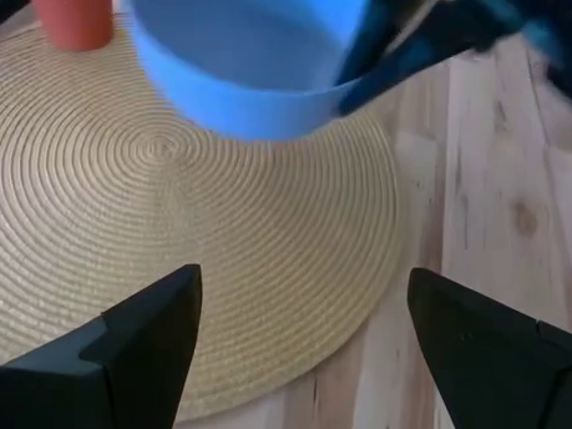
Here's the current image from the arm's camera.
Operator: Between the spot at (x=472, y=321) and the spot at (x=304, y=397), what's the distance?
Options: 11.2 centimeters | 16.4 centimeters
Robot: 16.4 centimeters
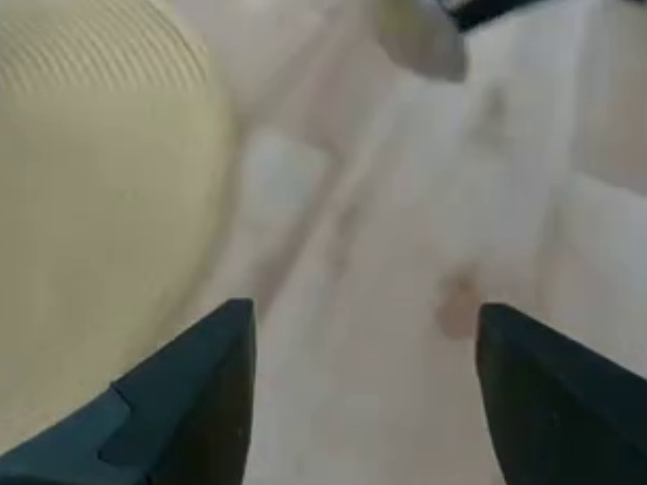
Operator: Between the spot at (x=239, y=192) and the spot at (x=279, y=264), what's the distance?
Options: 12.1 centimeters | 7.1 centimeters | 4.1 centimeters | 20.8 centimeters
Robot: 4.1 centimeters
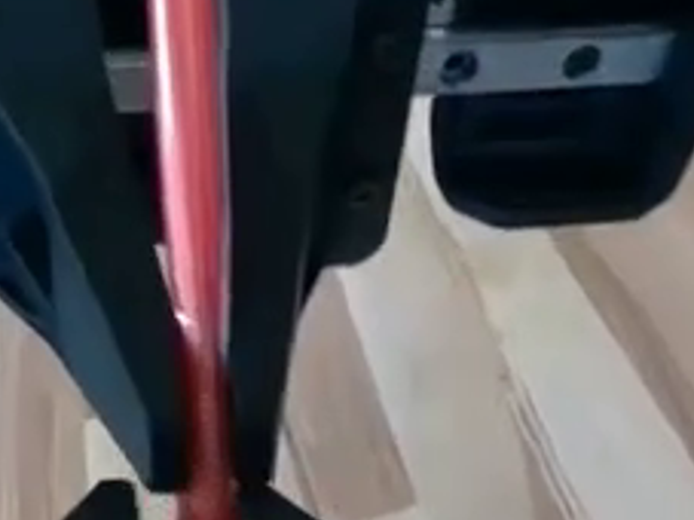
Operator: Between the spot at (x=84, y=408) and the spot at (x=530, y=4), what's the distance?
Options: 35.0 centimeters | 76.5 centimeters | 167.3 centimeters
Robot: 35.0 centimeters
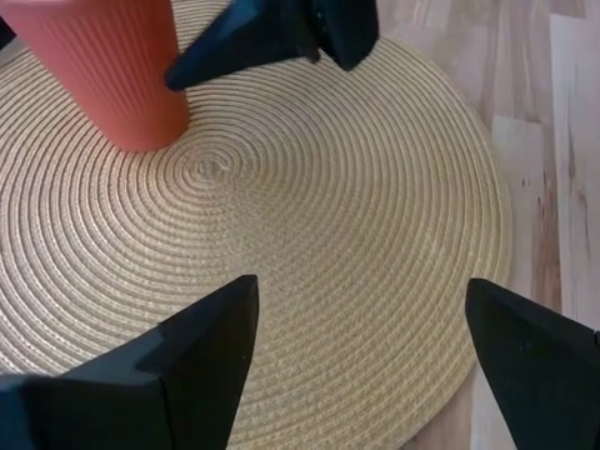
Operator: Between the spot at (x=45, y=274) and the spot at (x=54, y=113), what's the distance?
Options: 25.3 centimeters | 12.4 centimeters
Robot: 12.4 centimeters
